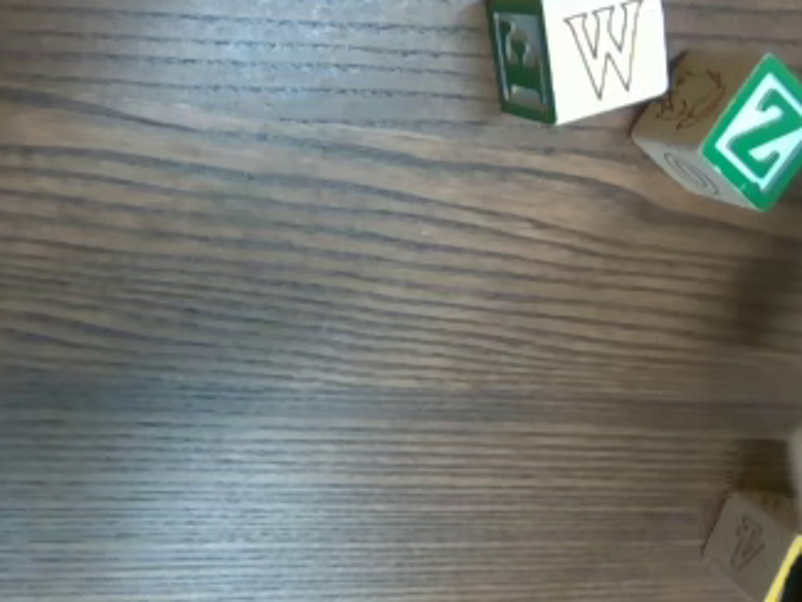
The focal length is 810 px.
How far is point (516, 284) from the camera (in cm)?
23.3
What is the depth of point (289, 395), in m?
0.225
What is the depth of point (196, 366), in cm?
21.5
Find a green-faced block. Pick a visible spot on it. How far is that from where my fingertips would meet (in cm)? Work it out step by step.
Where the fingertips would meet: pixel (337, 596), depth ≈ 9.5 cm
Green-faced block: pixel (734, 129), depth ≈ 20.1 cm
Forward = object depth − fingertip depth = 20.1 − 9.5 = 10.6 cm
Right of the fingertips ≈ 9.9 cm
Down from the fingertips ≈ -8.0 cm
Distance = √(forward² + right² + down²) = √(10.6² + 9.9² + (-8.0)²) = 16.6 cm
